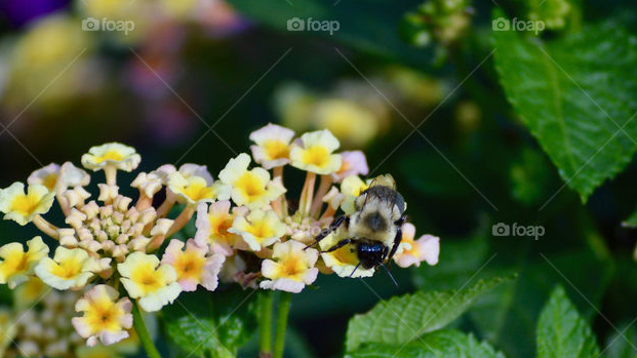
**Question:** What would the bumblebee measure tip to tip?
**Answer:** 1.2 cm

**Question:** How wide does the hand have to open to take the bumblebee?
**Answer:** 0.8 cm

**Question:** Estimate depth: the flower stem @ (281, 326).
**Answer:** 18.2 cm

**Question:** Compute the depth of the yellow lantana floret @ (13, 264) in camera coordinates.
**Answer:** 17.8 cm

